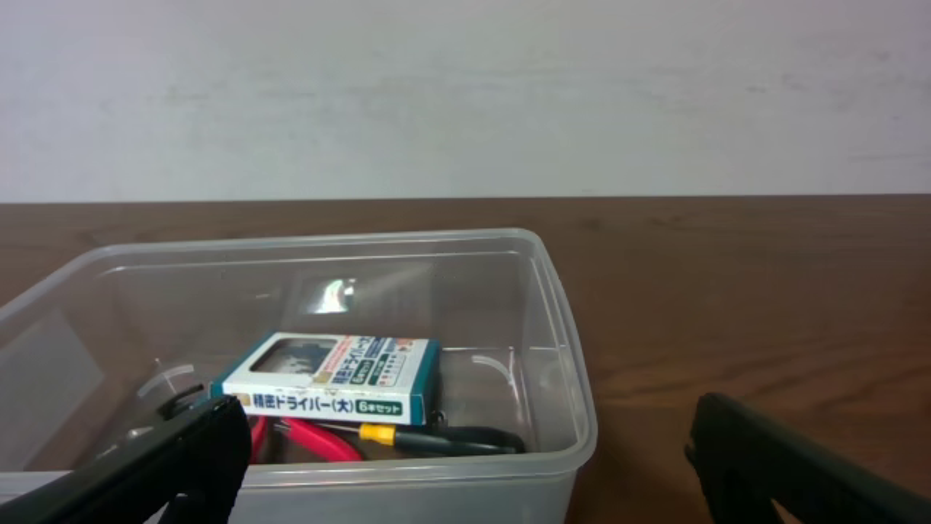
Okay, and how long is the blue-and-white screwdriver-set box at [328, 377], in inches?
About 5.2 inches
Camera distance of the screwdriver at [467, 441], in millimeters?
About 275 millimeters
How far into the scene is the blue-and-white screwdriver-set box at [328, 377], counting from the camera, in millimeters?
About 294 millimeters
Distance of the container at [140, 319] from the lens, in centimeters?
About 34.5 centimeters
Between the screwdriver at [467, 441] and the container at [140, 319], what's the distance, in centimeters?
About 25.8 centimeters
